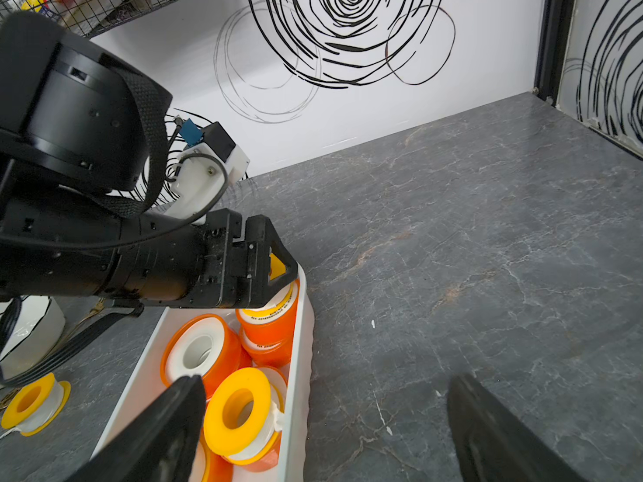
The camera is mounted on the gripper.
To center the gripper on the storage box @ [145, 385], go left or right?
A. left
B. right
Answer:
A
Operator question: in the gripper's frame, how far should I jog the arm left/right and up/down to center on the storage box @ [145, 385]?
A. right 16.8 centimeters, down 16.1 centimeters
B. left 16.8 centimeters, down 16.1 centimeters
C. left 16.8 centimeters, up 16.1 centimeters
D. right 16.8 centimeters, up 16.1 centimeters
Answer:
B
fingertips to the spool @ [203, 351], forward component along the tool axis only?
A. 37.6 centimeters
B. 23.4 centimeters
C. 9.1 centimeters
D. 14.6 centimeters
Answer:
D
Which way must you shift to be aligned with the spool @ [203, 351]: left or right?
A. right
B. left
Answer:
B
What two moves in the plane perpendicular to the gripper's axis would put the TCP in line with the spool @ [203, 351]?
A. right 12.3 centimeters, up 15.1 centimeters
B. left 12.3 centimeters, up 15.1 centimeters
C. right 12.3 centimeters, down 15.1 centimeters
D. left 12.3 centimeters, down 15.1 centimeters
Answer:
D
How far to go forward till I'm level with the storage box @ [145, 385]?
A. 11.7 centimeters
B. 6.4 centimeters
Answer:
A
